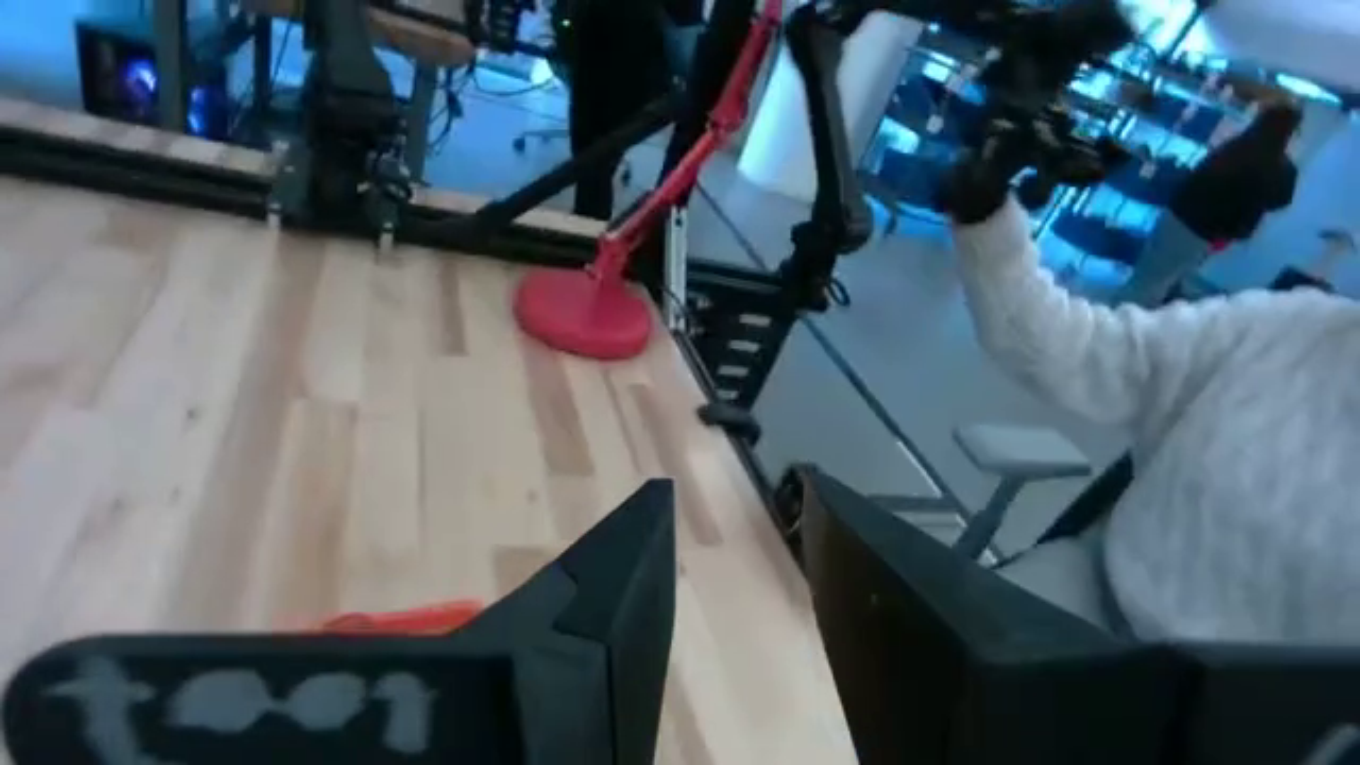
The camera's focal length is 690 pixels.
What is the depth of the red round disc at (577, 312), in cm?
70.5
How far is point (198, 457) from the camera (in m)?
0.435
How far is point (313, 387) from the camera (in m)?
0.523
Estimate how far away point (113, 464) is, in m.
0.410
